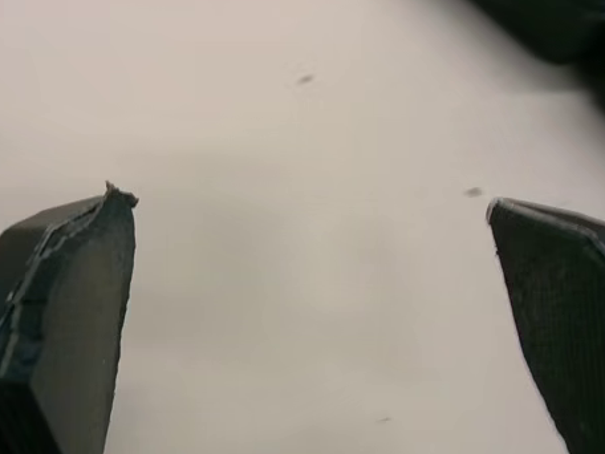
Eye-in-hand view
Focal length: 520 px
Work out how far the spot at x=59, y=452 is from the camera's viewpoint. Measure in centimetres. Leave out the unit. 5.9
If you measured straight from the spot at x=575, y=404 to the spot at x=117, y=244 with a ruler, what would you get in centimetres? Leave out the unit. 7.5
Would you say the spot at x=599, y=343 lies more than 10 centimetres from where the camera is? no
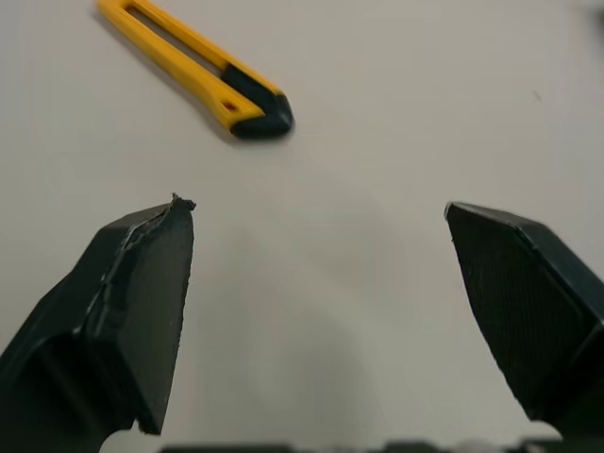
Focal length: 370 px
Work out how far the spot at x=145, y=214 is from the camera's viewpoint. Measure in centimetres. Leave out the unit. 7.8
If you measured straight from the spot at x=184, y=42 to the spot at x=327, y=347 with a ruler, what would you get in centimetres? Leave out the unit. 18.9
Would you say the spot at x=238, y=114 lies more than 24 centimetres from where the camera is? no
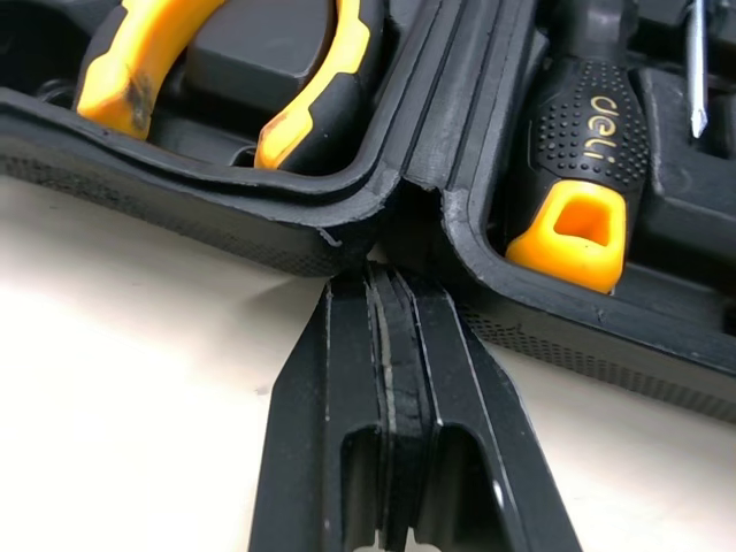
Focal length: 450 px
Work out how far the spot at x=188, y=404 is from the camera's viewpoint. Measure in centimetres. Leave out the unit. 8.9
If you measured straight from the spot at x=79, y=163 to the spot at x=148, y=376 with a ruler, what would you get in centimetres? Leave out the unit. 4.2
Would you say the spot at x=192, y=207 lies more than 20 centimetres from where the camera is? no
